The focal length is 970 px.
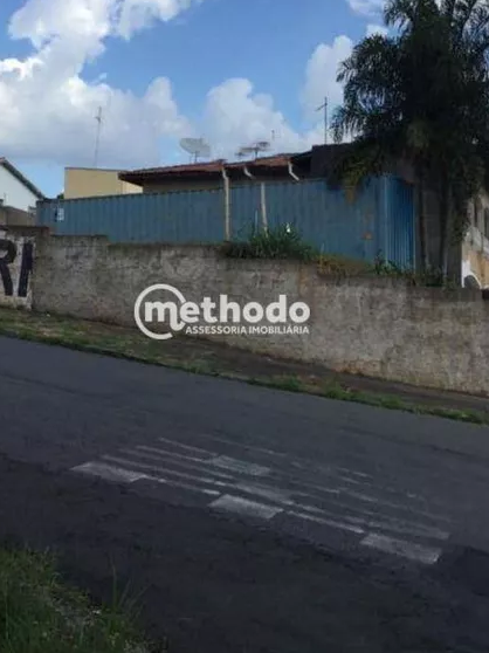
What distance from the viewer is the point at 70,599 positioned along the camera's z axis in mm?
4601

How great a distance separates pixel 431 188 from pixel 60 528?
1738cm

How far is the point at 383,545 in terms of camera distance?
6500 millimetres

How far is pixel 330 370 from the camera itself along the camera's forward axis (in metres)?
18.5

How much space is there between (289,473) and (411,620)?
3.05 meters

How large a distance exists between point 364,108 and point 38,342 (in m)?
9.24

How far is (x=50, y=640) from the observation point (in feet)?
11.9

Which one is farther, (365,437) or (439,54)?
(439,54)

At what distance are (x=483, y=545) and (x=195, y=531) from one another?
2075mm

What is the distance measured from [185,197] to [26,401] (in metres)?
12.0

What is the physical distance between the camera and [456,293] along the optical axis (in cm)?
1864

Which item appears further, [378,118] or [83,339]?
[378,118]

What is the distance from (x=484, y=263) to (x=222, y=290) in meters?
14.3

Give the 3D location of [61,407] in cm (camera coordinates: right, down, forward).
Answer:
(-188, 83, 991)

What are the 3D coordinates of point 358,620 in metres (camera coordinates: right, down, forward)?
(0.58, 1.51, 5.13)

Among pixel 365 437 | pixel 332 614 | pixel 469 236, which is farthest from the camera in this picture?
pixel 469 236

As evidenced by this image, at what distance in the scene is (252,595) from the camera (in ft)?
17.4

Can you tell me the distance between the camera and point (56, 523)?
19.6 ft

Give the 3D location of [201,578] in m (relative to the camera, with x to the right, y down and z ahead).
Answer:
(-0.24, 1.39, 5.42)

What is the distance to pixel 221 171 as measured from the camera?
85.1 feet

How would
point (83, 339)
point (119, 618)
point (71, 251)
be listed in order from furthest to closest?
1. point (71, 251)
2. point (83, 339)
3. point (119, 618)

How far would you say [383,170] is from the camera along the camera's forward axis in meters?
20.5

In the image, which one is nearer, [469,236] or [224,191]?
[224,191]
